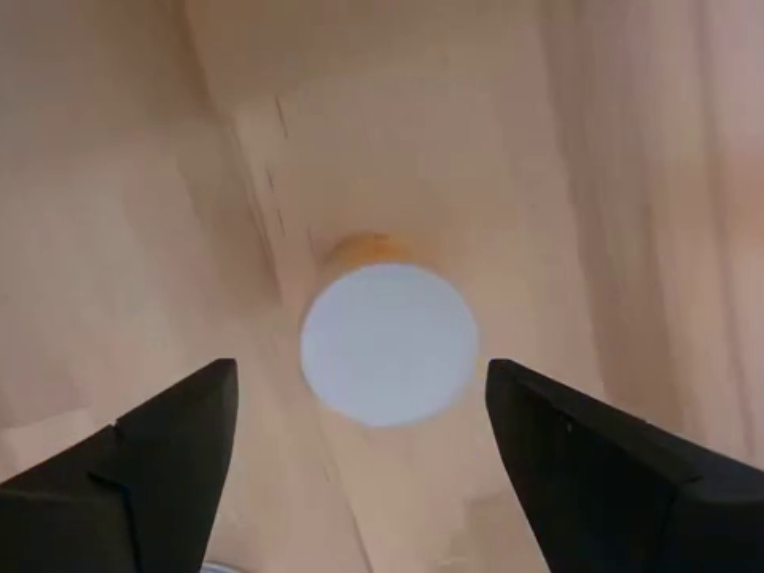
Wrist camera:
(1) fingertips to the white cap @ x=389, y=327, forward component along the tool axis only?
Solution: Around 0.9 in forward.
